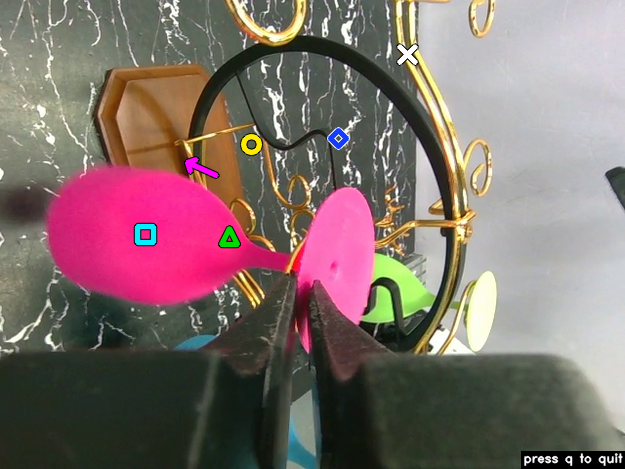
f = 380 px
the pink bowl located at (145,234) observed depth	7in
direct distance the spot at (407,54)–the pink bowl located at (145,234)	7in
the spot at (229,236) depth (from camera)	7in
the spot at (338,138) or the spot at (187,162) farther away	the spot at (338,138)
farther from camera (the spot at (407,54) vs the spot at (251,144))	the spot at (251,144)
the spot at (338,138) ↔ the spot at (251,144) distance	7in
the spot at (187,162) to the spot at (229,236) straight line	9in
